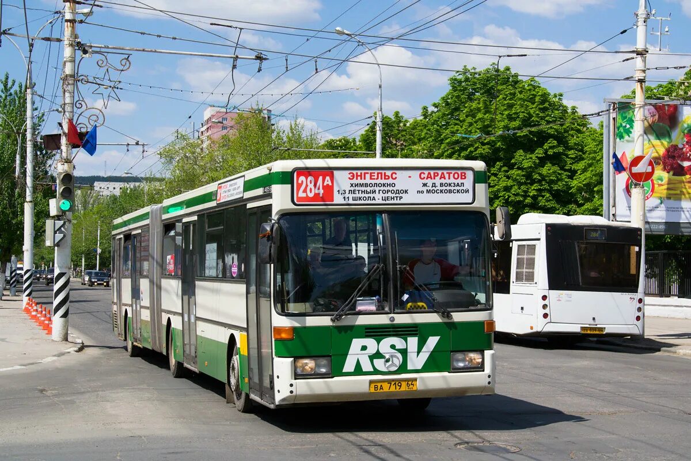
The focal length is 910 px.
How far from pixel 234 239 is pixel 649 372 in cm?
862

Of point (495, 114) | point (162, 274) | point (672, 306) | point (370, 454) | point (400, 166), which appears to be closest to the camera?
point (370, 454)

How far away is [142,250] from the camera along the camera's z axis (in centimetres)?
1792

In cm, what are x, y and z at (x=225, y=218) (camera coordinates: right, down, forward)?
(-156, -15, 1182)

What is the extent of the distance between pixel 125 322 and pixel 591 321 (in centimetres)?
1034

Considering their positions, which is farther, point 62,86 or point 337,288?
point 62,86

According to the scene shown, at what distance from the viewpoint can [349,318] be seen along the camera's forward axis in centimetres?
934

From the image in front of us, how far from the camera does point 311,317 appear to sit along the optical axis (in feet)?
30.5

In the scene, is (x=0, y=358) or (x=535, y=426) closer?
(x=535, y=426)

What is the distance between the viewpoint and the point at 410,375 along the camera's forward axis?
9445 millimetres

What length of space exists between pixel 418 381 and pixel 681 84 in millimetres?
35336

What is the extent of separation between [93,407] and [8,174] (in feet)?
152

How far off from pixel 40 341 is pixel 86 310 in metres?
17.5

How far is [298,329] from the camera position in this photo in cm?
926

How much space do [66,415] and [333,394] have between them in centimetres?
375

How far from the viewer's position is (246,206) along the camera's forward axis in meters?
10.8

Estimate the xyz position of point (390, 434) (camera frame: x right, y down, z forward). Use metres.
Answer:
(0.46, 2.10, 9.43)

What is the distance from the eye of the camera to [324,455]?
27.1 feet

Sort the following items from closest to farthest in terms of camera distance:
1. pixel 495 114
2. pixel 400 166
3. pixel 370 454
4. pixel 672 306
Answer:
pixel 370 454 < pixel 400 166 < pixel 672 306 < pixel 495 114

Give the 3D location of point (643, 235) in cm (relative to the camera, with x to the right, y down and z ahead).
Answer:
(693, 13, 2123)

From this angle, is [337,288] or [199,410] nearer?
[337,288]

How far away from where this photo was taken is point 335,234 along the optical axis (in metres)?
9.51

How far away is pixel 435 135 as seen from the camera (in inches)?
1848
